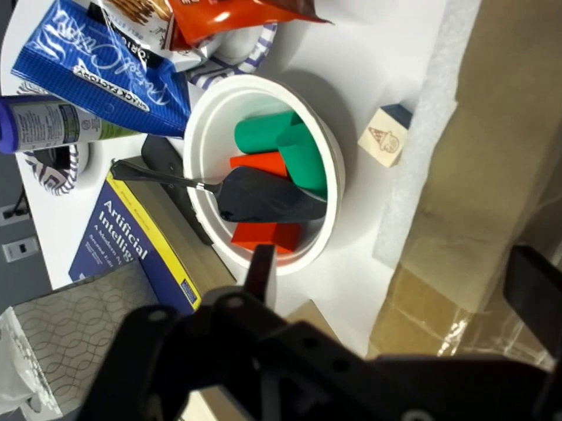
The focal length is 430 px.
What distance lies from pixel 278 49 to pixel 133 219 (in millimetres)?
251

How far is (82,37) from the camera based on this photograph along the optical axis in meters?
0.347

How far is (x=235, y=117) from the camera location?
0.363m

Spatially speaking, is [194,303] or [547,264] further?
[194,303]

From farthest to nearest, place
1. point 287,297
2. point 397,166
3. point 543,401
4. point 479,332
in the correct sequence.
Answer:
point 287,297 > point 397,166 > point 479,332 > point 543,401

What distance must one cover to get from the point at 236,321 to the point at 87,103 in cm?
31.8

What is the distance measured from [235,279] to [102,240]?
0.188 m

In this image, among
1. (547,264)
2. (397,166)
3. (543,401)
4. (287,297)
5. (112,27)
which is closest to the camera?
(543,401)

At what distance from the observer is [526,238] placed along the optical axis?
147mm

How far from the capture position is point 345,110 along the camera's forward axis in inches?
13.07

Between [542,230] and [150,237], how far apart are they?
405mm

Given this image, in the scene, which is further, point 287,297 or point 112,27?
point 287,297

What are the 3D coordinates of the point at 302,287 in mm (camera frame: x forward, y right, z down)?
(414, 21, 75)

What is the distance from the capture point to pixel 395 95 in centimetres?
30.3

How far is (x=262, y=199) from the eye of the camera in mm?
334

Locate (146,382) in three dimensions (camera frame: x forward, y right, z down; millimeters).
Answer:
(87, -27, 34)

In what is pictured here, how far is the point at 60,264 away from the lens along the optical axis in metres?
0.752

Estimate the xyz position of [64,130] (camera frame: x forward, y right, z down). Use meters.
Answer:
(0.424, -0.205, -0.077)

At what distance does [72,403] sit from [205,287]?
15.5 cm

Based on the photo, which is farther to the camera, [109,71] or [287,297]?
[287,297]

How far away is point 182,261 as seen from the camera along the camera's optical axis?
45.3 centimetres

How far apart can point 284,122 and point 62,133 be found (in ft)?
0.759

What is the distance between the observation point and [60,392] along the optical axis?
405mm
